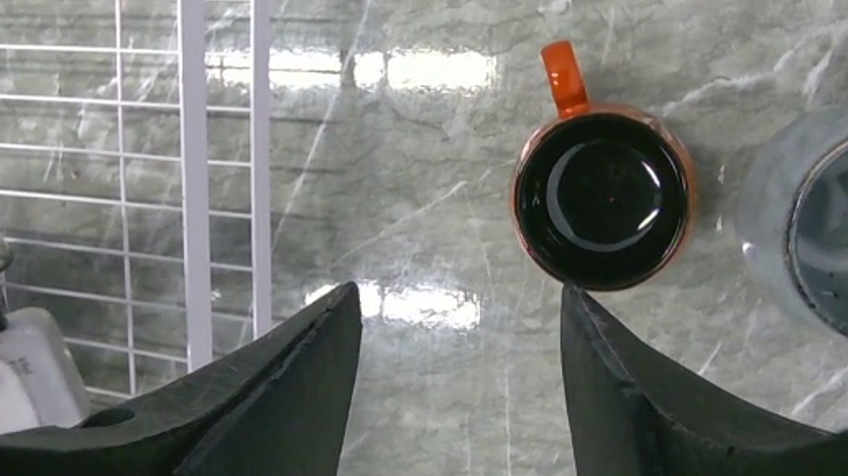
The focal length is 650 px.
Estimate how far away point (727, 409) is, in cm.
7.7
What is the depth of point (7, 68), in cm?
39.3
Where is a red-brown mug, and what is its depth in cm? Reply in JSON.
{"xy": [603, 191], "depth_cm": 30.9}
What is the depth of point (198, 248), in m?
0.261
